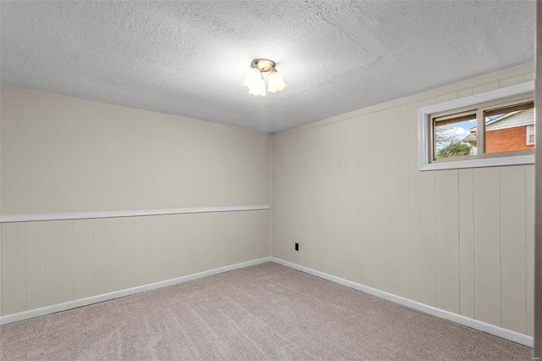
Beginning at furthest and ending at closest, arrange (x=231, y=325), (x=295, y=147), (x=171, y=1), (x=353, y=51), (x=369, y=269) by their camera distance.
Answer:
(x=295, y=147) > (x=369, y=269) > (x=231, y=325) > (x=353, y=51) > (x=171, y=1)

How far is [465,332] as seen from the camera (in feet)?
8.21

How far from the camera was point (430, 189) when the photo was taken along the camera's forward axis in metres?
2.91

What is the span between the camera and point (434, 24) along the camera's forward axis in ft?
5.94

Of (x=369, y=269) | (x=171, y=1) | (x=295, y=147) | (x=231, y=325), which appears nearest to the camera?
(x=171, y=1)

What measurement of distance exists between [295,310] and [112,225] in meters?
2.26

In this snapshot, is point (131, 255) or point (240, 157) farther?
point (240, 157)

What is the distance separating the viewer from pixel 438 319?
8.99 ft

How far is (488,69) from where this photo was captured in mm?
2424

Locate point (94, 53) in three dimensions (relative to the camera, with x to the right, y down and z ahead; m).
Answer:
(-1.33, -0.96, 2.17)

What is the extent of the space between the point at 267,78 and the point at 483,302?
9.12 feet

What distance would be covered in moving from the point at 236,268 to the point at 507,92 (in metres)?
3.82

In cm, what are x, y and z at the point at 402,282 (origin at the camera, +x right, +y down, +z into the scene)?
(143, 111, 311)

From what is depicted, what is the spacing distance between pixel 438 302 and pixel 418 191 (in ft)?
3.62

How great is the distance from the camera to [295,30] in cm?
186

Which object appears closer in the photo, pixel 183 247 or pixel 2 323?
pixel 2 323

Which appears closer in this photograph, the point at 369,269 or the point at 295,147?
the point at 369,269

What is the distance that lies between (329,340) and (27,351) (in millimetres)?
2390

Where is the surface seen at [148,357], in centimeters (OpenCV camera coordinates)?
(-92, 133, 216)

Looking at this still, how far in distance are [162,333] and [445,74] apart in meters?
3.36

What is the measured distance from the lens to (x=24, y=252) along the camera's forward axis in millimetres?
2787

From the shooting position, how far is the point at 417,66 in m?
2.38

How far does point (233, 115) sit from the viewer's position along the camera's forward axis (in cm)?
386
